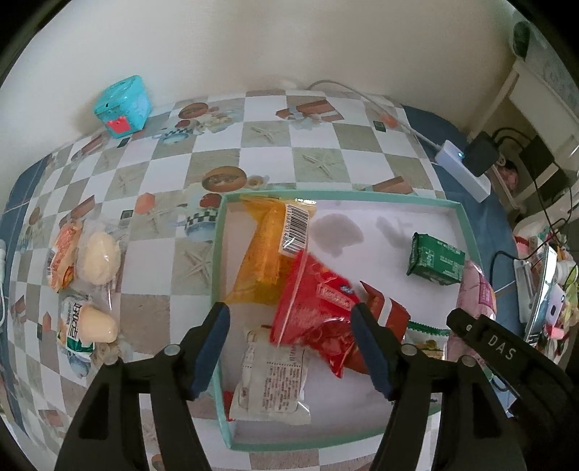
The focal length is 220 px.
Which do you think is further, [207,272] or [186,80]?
[186,80]

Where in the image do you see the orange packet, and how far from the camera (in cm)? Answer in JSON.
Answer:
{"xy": [260, 253], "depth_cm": 16.5}

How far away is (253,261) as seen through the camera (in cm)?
16.4

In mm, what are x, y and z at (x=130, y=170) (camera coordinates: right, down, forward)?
(-228, -113, 246)

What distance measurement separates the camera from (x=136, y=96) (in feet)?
0.761

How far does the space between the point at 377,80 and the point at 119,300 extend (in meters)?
0.525

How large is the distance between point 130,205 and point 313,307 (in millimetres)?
251

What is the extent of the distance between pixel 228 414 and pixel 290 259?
0.139m

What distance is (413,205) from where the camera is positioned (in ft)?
0.770

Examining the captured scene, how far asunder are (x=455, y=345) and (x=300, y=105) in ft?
1.207

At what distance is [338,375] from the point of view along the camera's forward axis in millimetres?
148

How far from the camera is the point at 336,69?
29.0 centimetres

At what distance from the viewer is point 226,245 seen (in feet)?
0.695

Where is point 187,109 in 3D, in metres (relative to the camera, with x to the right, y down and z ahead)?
(-0.172, -0.237, 0.294)

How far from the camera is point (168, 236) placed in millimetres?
215

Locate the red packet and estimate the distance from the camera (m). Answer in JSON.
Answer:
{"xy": [315, 311], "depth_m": 0.136}

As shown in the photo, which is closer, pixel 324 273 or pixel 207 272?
pixel 324 273

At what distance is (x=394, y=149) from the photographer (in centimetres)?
28.4

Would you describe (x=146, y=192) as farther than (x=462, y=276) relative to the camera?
Yes

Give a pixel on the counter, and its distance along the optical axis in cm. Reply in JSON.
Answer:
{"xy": [224, 144], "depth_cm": 26.6}
